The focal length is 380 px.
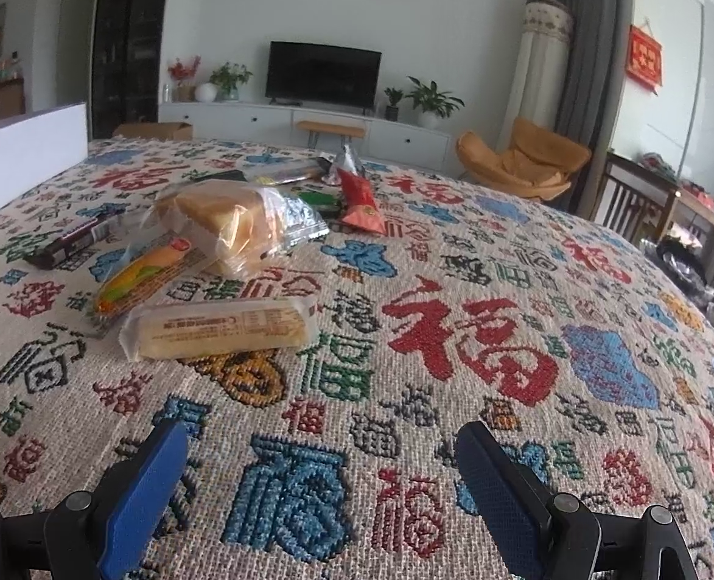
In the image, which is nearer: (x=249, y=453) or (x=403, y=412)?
(x=249, y=453)

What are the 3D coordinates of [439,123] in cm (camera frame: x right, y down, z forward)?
(67.2, -131.6, 272.1)

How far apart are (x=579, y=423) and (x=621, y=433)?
3.6cm

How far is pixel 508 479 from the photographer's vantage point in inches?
2.99

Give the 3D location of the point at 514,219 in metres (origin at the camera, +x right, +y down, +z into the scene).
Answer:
(0.231, -0.105, 0.512)

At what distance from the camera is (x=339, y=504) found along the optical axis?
0.124m

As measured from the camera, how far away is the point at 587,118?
6.680 ft

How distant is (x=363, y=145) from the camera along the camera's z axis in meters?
2.700

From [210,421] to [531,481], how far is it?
0.413 feet

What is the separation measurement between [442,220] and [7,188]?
0.545 metres

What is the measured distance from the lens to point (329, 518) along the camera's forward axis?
0.388 ft

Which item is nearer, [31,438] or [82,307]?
[31,438]

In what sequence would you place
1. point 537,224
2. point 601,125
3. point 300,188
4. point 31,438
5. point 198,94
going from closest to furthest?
point 31,438
point 300,188
point 537,224
point 601,125
point 198,94

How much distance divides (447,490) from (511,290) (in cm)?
21.6

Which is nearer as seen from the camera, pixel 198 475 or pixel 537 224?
pixel 198 475

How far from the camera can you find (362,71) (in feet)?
8.508

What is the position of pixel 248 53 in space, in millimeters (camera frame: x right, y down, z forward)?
(-821, -1946, 2534)

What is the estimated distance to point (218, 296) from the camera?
22.2 centimetres

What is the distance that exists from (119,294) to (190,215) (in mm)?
73

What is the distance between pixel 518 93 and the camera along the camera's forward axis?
240.3 centimetres

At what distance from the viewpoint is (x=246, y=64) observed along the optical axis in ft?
8.465

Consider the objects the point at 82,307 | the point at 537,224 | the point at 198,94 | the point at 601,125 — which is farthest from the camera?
the point at 198,94

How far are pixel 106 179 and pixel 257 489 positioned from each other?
46.0 centimetres
